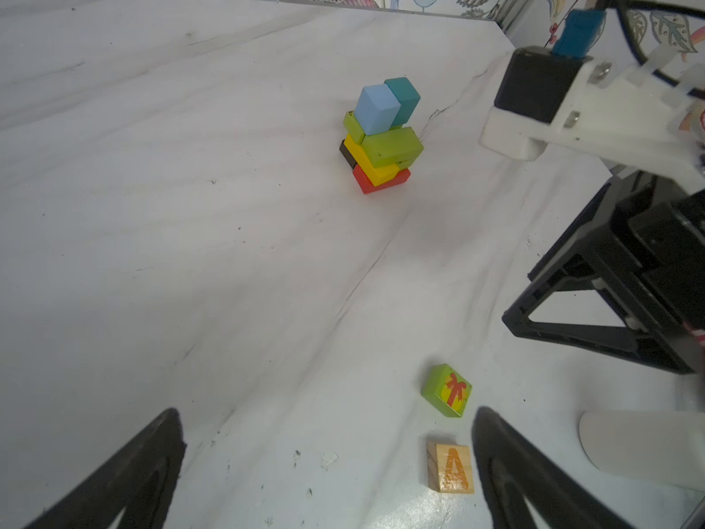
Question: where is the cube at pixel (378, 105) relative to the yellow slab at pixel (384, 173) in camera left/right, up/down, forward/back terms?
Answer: Left 11 mm, up 51 mm, back 32 mm.

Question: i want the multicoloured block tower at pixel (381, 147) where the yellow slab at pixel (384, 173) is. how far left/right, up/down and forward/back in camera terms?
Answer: Right 5 mm, down 21 mm, forward 11 mm.

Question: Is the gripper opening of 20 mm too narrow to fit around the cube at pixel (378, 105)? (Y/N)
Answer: Y.

